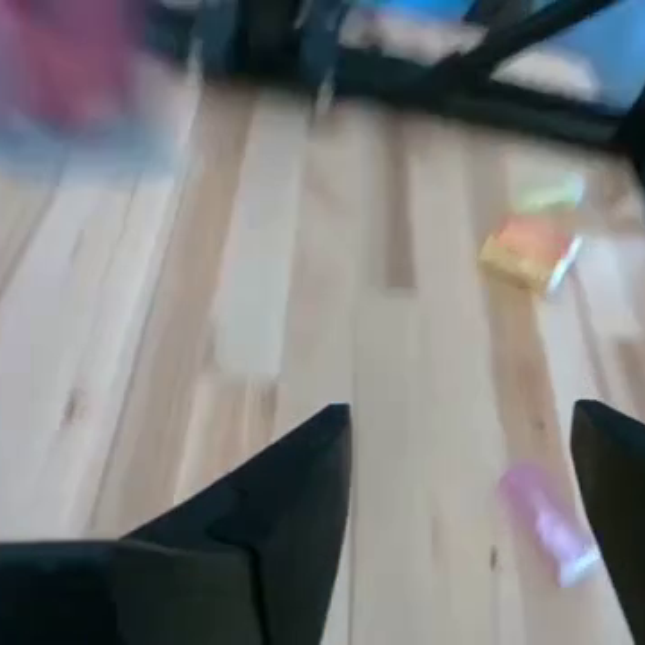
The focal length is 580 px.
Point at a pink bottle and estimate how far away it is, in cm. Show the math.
Position in the image: (565, 538)
Edges: (513, 466), (585, 575)
Size in pixels = √((585 − 513)² + (575 − 466)²) = 131 px
Physical size ≈ 6.9 cm
Depth = focal length × physical size ÷ size in pixels = 580 × 6.9 ÷ 131 = 30.5 cm
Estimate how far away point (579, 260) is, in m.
0.474
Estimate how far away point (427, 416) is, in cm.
34.9
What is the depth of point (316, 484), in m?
0.078
